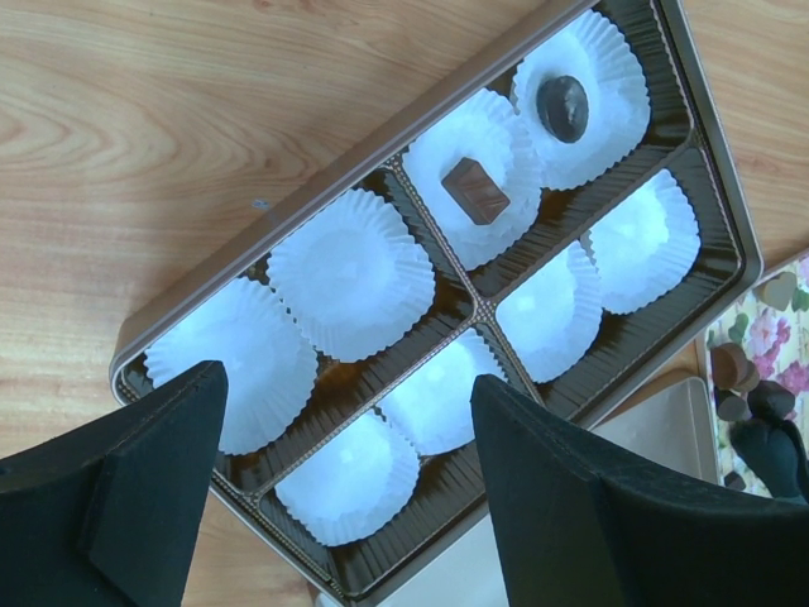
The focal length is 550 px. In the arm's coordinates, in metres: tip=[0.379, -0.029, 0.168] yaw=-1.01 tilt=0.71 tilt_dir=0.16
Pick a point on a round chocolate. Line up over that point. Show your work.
Round chocolate: pixel (561, 94)
Going straight down, the gripper lands at: (265, 285)
Gap right in the image ≈ 0.161 m
Gap up in the image ≈ 0.100 m
Image right, in the arm's axes = (cos(yaw), sin(yaw)) = (cos(-1.01), sin(-1.01)) = (0.532, -0.847)
Image up, in the arm's axes = (-sin(yaw), cos(yaw)) = (0.847, 0.532)
Move = gap right × image right + gap up × image up = 0.161 × (0.532, -0.847) + 0.100 × (0.847, 0.532) = (0.170, -0.083) m
New position = tip + move = (0.379, -0.029) + (0.170, -0.083) = (0.549, -0.112) m
Length of the move = √(0.170² + (-0.083)²) = 0.189 m
Lined up to begin with (within 0.02 m)? 0.189 ≥ 0.02, so no
